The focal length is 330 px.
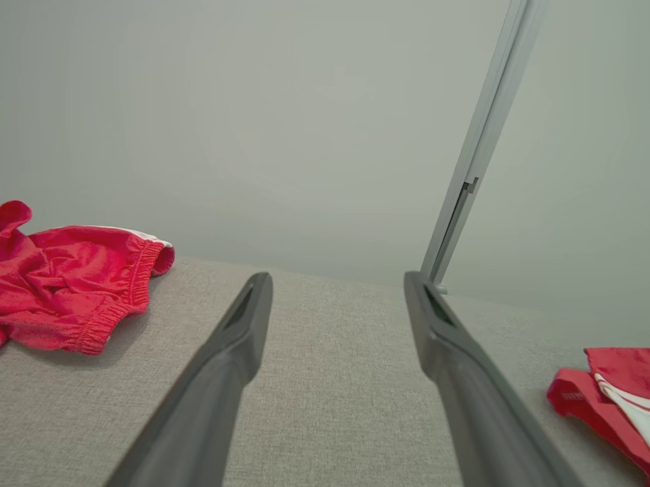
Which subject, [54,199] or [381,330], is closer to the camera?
[381,330]

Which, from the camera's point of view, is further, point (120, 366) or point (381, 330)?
point (381, 330)

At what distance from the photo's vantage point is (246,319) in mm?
85

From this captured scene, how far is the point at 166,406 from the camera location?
0.209 ft

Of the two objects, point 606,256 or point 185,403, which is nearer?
point 185,403

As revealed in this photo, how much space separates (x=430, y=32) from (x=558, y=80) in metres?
0.27

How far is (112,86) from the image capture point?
0.58 meters

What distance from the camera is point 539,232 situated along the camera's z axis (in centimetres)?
72.2

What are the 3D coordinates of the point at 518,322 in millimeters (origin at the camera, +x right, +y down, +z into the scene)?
(258, 105, 421)

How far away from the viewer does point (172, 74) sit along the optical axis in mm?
581

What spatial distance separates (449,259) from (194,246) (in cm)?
56.1

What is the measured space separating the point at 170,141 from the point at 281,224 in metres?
0.25

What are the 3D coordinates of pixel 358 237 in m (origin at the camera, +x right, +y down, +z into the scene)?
(0.073, -0.013, 0.712)

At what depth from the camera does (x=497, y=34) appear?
57.2cm

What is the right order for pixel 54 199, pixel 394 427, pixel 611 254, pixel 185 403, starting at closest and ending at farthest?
pixel 185 403 < pixel 394 427 < pixel 54 199 < pixel 611 254

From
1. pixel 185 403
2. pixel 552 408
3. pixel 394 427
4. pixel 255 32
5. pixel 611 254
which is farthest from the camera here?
pixel 611 254

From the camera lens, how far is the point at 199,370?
7.1 centimetres

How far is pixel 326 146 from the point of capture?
2.090 feet

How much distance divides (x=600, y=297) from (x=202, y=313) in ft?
3.10

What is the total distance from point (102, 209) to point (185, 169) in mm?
188

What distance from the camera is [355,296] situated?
417 millimetres

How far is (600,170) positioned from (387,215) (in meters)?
0.47

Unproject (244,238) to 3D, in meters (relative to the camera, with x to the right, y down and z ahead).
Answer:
(-0.165, -0.011, 0.702)
